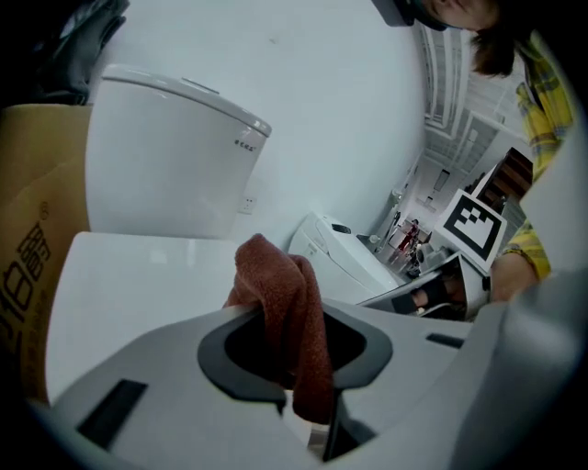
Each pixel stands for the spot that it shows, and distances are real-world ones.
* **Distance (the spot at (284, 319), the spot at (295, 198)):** 70 cm
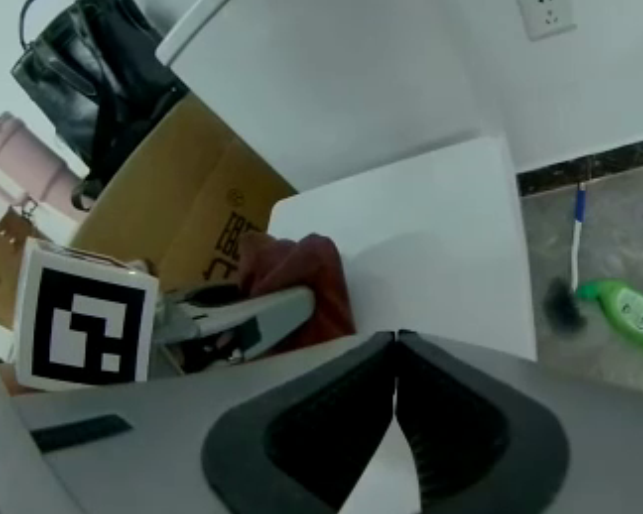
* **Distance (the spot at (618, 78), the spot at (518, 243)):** 47 cm
